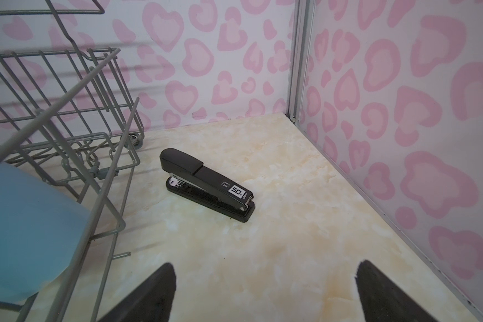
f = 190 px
The remaining forward travel before the fingers are even with the black stapler at (192, 181) is 165 mm.
The black stapler at (192, 181) lies to the gripper's left.
